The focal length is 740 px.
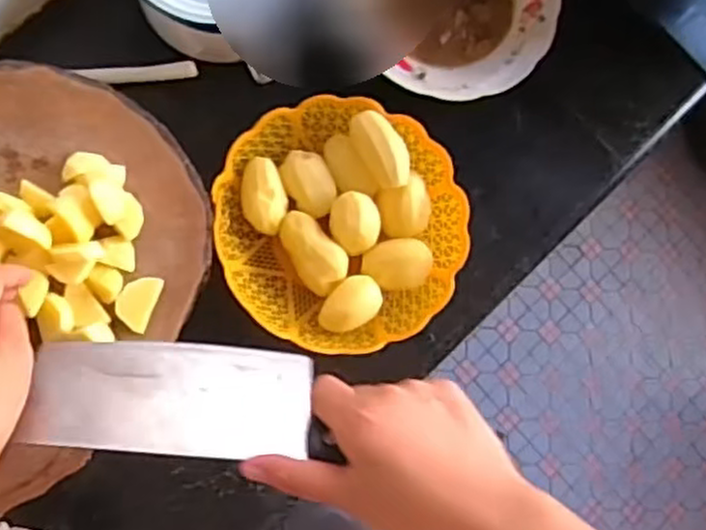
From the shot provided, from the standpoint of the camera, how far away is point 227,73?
24.80 inches

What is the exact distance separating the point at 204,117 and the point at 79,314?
216mm

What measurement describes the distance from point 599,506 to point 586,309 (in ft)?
1.222

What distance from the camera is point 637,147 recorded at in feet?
2.301

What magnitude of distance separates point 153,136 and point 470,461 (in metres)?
0.336

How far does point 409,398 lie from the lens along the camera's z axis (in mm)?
414

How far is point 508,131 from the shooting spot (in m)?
0.659

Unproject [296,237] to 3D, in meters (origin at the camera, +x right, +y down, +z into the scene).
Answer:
(-0.045, -0.022, 0.594)

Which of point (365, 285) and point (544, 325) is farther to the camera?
point (544, 325)

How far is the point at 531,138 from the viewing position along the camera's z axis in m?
0.660

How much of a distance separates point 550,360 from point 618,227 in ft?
0.989

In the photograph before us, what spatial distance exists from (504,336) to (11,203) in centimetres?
109.9

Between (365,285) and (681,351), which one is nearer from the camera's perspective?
(365,285)

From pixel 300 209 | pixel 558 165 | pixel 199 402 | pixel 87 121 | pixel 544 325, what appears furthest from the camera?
pixel 544 325

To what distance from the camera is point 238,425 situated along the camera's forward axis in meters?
0.452

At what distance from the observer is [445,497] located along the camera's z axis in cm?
38.2

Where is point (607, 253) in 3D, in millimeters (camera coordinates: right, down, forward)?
(506, -22, 1503)

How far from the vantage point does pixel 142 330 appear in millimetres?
536

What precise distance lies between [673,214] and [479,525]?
129.9cm

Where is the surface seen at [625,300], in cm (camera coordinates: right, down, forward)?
(53.8, 7.0, 150.1)

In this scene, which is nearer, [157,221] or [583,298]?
[157,221]

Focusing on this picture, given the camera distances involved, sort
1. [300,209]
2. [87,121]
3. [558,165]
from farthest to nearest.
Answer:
[558,165]
[300,209]
[87,121]

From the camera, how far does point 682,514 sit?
145.0 centimetres
